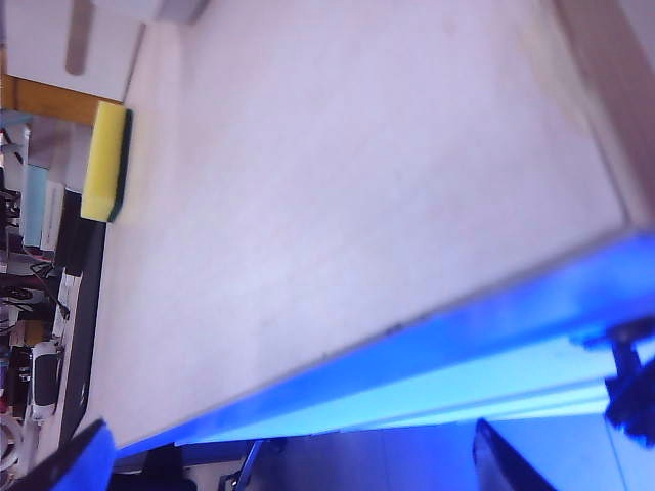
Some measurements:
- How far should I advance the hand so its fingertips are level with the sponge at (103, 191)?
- 13.4 inches
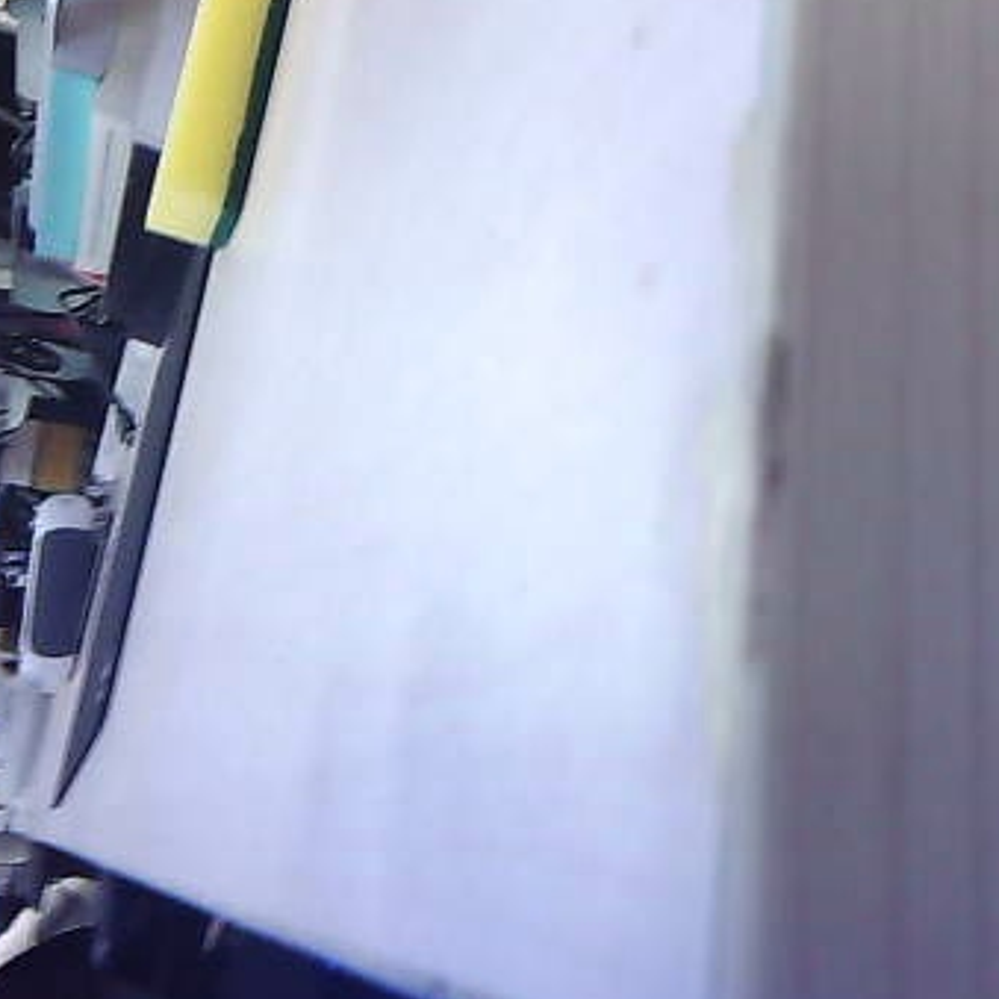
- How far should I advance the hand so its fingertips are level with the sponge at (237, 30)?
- 16.5 inches
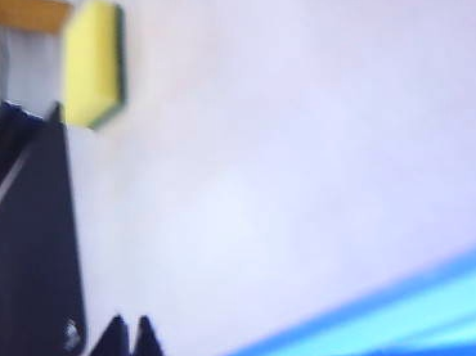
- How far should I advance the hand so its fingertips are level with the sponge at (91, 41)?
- 16.0 inches
